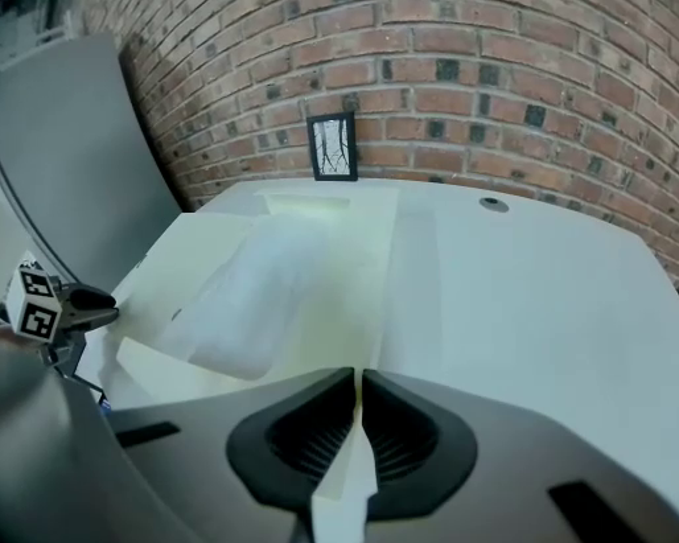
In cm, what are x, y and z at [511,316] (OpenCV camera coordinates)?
(18.2, 4.8, 16.5)

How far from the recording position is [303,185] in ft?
1.576

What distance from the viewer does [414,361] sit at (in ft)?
0.527

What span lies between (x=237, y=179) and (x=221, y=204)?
162mm

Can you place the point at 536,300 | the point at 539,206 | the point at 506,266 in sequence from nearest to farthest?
the point at 536,300 → the point at 506,266 → the point at 539,206

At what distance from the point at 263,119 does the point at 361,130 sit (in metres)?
0.263

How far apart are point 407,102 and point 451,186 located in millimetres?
196

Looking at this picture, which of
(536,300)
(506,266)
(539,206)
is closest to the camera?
(536,300)

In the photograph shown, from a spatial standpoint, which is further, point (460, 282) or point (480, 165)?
point (480, 165)

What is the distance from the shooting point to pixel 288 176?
1.769 ft

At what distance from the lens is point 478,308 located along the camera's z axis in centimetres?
18.1

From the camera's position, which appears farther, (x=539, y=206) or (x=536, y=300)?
(x=539, y=206)

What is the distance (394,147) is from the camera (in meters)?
0.385

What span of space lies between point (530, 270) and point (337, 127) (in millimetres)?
444

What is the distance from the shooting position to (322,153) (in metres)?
0.434

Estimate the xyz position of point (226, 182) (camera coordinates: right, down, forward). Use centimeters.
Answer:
(-40.6, -31.3, 64.1)

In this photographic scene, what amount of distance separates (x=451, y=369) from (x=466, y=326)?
0.048 metres

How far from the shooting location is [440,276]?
0.717ft

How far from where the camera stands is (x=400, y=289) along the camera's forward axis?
217mm

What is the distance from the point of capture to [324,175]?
0.467 meters

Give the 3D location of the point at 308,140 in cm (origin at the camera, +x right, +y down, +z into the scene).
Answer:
(-8.1, -32.0, 44.2)

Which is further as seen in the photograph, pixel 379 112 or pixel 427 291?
pixel 379 112

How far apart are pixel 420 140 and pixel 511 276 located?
32.5cm
